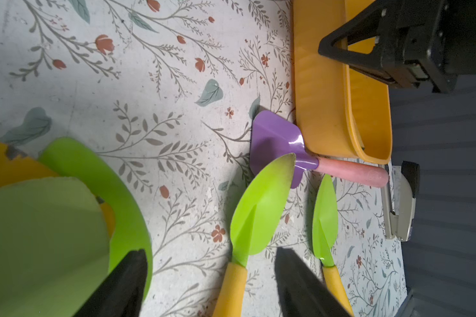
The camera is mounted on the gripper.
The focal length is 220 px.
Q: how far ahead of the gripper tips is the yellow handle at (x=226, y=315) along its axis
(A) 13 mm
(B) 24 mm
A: (B)
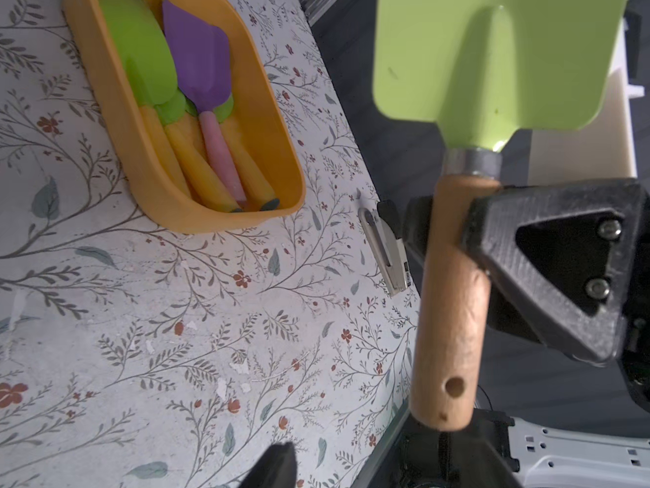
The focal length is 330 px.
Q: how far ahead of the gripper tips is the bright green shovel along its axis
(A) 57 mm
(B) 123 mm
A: (A)
